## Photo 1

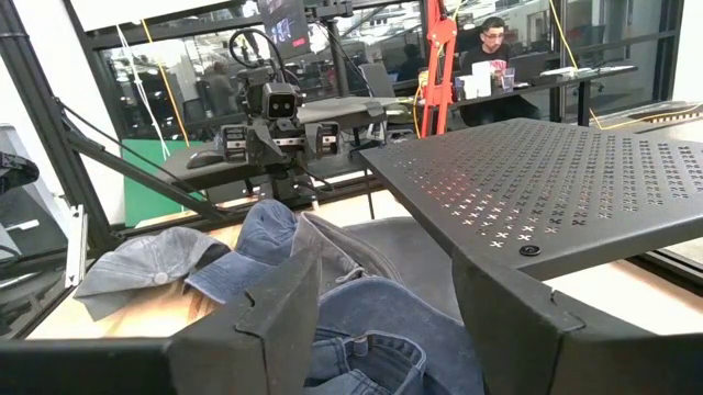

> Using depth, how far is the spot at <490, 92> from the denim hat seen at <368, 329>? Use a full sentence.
The spot at <490, 92> and the denim hat seen at <368, 329> sit about 2414 mm from each other.
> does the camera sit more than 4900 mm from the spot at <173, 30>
no
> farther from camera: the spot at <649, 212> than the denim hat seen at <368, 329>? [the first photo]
no
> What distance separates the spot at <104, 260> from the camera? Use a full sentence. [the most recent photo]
The range from the camera to the spot at <104, 260> is 480 mm.
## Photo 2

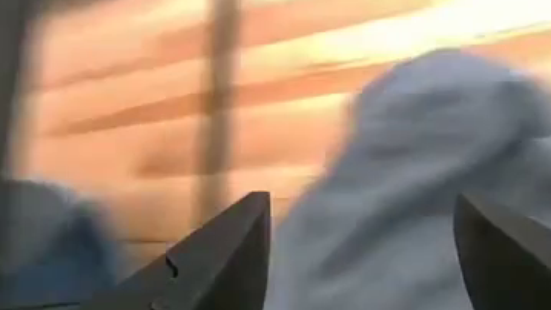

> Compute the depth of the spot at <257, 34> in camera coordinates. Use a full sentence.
The depth of the spot at <257, 34> is 356 mm.
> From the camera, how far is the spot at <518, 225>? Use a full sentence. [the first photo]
The image puts the spot at <518, 225> at a depth of 201 mm.
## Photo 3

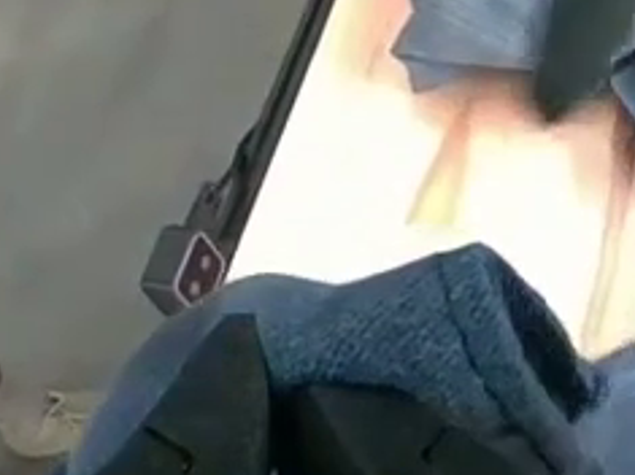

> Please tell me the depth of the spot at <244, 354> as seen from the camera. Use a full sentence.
Along the camera's viewing axis, the spot at <244, 354> is 92 mm out.
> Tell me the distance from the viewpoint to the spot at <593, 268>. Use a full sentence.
Looking through the camera, the spot at <593, 268> is about 527 mm away.
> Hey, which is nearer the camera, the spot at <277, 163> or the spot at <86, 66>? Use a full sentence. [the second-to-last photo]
Of the spot at <86, 66> and the spot at <277, 163>, the one nearer the lens is the spot at <277, 163>.
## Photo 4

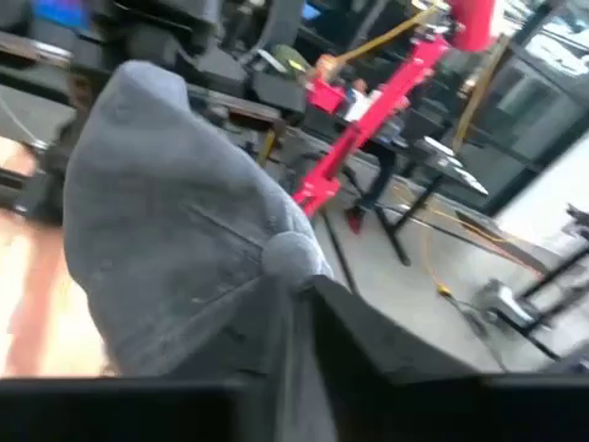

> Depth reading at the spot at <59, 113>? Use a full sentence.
The scene depth at the spot at <59, 113> is 2205 mm.
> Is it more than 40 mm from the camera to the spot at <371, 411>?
yes
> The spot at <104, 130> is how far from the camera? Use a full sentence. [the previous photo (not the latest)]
Looking through the camera, the spot at <104, 130> is about 1842 mm away.
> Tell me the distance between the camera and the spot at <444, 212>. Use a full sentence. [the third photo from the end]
The estimated depth of the spot at <444, 212> from the camera is 228 mm.
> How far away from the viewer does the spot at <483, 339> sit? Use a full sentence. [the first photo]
The spot at <483, 339> is at a depth of 86 mm.
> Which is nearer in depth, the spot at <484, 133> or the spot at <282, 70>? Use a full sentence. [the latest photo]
Checking the spot at <484, 133> against the spot at <282, 70>, the one with less depth is the spot at <282, 70>.
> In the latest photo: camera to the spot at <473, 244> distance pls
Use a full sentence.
The spot at <473, 244> is at a depth of 4486 mm.
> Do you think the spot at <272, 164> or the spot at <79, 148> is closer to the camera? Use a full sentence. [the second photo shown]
Depth-wise, of the spot at <272, 164> and the spot at <79, 148>, the nearer is the spot at <272, 164>.
